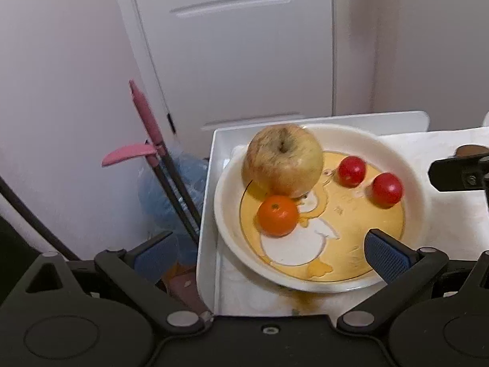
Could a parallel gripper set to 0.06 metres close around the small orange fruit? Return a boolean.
true
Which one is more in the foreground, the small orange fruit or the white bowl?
small orange fruit
